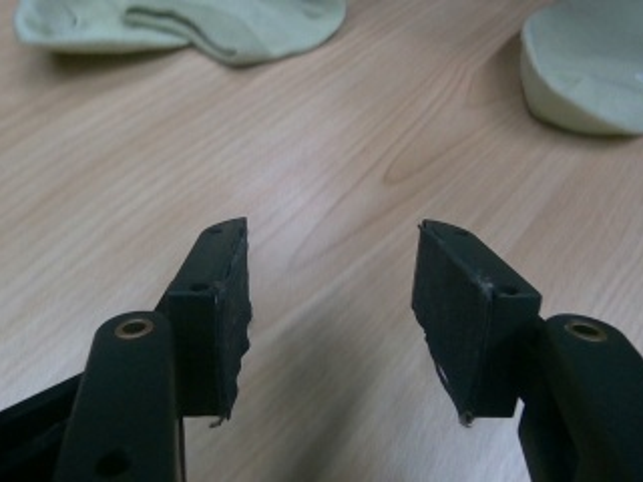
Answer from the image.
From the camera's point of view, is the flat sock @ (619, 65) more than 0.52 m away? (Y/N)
N
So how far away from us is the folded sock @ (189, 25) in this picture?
0.187 m
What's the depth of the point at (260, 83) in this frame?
0.181 m
